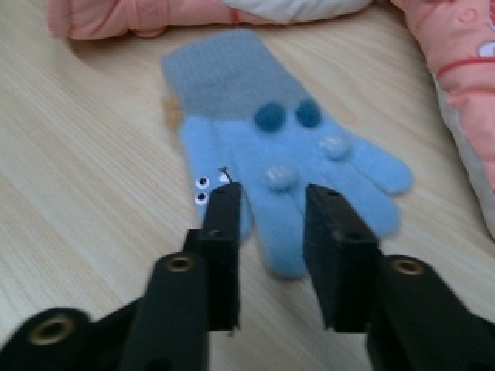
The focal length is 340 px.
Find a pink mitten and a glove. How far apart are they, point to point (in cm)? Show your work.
Pink mitten: at (81, 19), depth ≈ 16.6 cm
Glove: at (260, 138), depth ≈ 15.6 cm
Gap across the image ≈ 10.7 cm
Depth gap = 16.6 − 15.6 = 1.0 cm
Distance = √(gap across the image² + depth gap²) = √(10.7² + 1.0²) = 10.7 cm
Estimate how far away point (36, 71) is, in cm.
19.1
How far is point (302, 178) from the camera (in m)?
0.146
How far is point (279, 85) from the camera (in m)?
0.167
